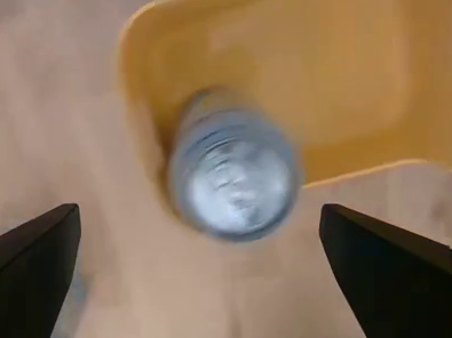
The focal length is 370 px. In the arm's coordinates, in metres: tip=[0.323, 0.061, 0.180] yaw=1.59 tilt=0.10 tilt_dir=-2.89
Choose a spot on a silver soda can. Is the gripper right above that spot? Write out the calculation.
Silver soda can: at (232, 174)
Where the gripper would land: (201, 162)
Error right in the picture ≈ 0.014 m
Error up in the picture ≈ -0.006 m
Picture right, in the arm's axes = (cos(yaw), sin(yaw)) = (cos(1.59), sin(1.59)) = (-0.019, 1.000)
Picture up, in the arm's axes = (-sin(yaw), cos(yaw)) = (-1.000, -0.019)
Move = error right · picture right + error up · picture up = 0.014 · (-0.019, 1.000) + (-0.006) · (-1.000, -0.019) = (0.006, 0.014) m
Target = tip + move = (0.323, 0.061) + (0.006, 0.014) = (0.329, 0.075) m
Length of the move = √(0.006² + 0.014²) = 0.015 m
Lined up (within 0.02 m)? 0.015 < 0.02, so yes
